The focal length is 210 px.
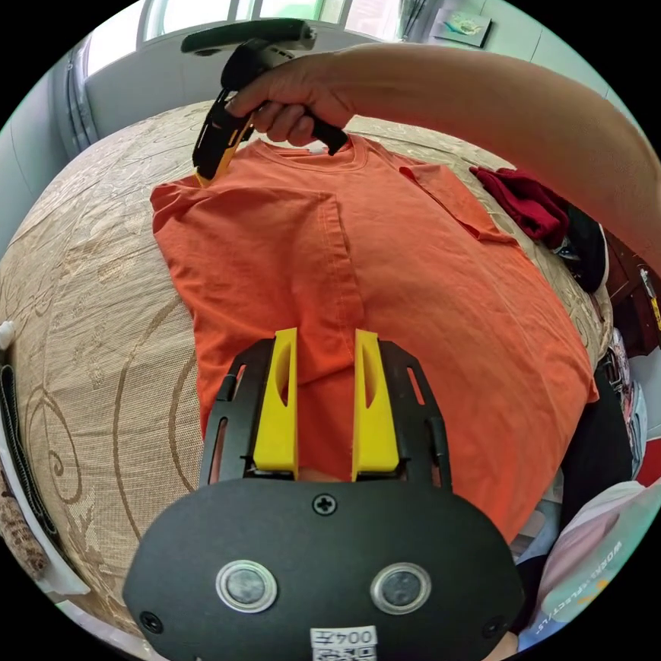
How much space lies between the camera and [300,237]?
9.27 inches

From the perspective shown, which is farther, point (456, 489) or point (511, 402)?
point (511, 402)

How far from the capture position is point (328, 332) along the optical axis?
0.200 meters

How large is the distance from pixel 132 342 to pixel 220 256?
13.6cm

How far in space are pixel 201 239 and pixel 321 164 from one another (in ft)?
0.906

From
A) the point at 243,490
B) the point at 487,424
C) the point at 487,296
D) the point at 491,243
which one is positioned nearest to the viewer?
the point at 243,490

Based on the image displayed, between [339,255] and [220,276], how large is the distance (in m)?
0.133

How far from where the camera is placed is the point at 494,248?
0.356m

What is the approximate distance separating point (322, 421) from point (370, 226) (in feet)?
0.823

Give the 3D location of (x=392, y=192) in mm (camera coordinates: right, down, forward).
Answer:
(111, -247, 334)

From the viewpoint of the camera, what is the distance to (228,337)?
7.11 inches

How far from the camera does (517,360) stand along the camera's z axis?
23.0cm

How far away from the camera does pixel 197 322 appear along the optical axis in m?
0.180

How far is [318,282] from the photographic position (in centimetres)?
21.4

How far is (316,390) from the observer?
0.174m

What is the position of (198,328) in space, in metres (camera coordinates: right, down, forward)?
(-0.123, -0.002, 0.178)

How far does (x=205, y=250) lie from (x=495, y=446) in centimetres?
40.1

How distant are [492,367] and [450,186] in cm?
46.2

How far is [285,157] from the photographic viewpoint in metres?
0.340

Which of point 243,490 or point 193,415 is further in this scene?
point 193,415

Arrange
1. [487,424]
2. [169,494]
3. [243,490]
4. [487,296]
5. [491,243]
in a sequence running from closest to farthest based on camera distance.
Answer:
[243,490] < [169,494] < [487,424] < [487,296] < [491,243]

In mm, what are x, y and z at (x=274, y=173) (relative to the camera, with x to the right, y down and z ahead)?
(-92, -262, 297)

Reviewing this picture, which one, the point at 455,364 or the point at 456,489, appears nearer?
the point at 456,489
